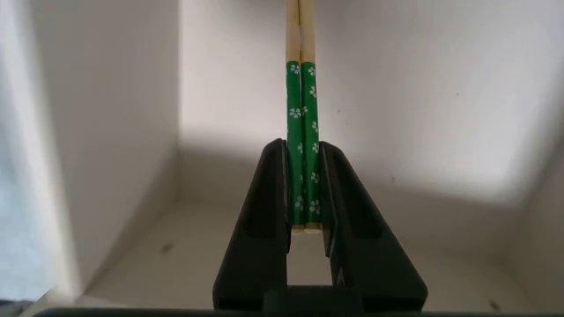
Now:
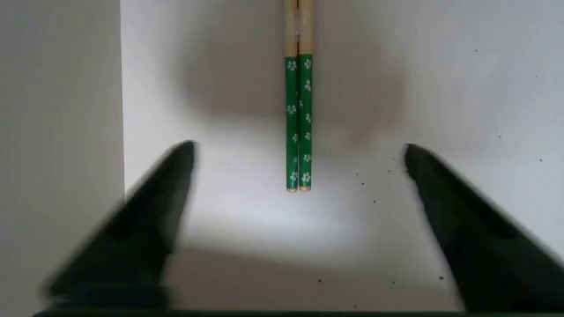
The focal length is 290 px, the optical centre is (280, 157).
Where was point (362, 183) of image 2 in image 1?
[336, 107]
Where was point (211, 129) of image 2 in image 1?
[236, 69]
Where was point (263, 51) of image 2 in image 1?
[271, 15]
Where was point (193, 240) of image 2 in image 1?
[223, 148]
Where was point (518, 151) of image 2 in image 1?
[440, 84]
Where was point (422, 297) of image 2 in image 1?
[377, 190]
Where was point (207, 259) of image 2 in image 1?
[232, 162]
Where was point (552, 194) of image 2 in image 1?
[463, 115]
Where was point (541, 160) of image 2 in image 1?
[455, 91]
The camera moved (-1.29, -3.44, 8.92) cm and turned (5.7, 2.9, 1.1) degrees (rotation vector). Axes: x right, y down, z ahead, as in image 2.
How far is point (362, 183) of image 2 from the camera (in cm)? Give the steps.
Same point in image 1: (336, 107)
Lens distortion: small
Corrected for the turn = (336, 107) rotated by (-5.7, -2.9, -1.1) degrees = (320, 136)
Disparity in y = 136 − 183 = -47 px
Pixels from centre = 136 − 157 = -21 px
Depth = (focal length × move down − pixels from centre × move ahead) / disparity = (290 × (-3.44) − (-21) × 8.92) / (-47) = (-997.6 − (-187.32)) / (-47) = -810.28 / (-47) = 17.2 cm
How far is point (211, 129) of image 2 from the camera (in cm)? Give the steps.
Same point in image 1: (236, 69)
Lens distortion: small
Corrected for the turn = (236, 69) rotated by (-5.7, -2.9, -1.1) degrees = (221, 100)
Disparity in y = 100 − 129 = -29 px
Pixels from centre = 100 − 157 = -57 px
Depth = (focal length × move down − pixels from centre × move ahead) / disparity = (290 × (-3.44) − (-57) × 8.92) / (-29) = (-997.6 − (-508.44)) / (-29) = -489.16 / (-29) = 16.9 cm
